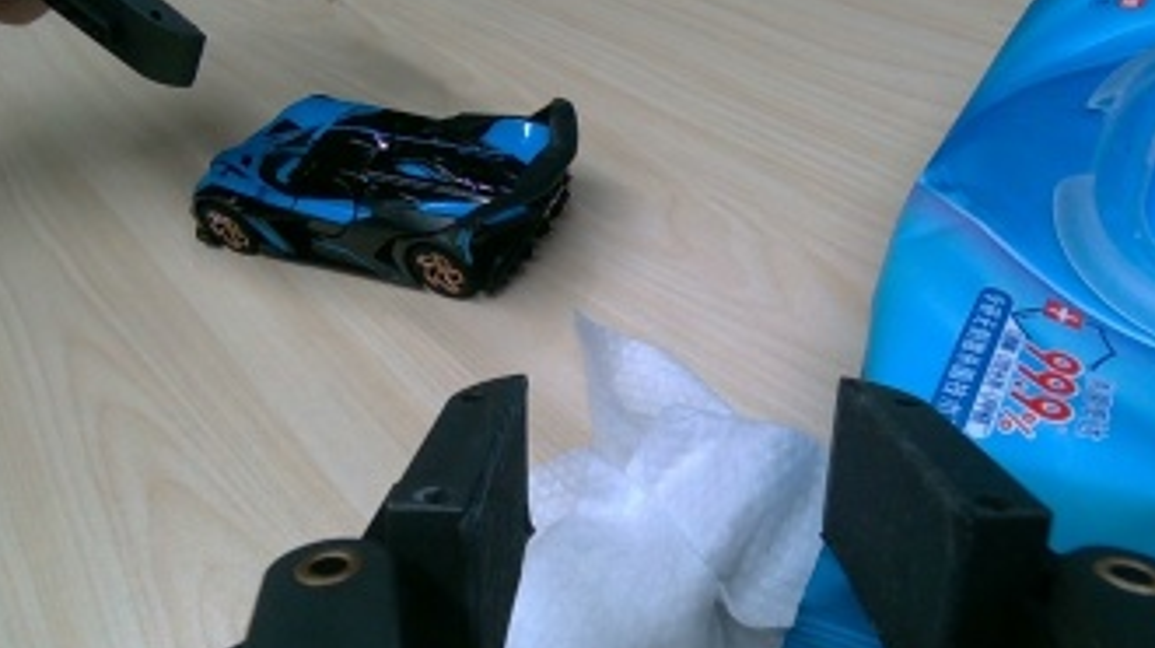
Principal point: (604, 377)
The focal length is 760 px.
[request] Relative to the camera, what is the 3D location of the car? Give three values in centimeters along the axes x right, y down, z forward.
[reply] (-6.2, -5.7, 24.0)
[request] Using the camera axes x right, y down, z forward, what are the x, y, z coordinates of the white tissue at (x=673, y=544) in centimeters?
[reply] (1.4, 3.3, 15.2)
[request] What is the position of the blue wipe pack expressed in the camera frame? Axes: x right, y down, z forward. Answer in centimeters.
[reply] (9.4, -1.5, 13.9)
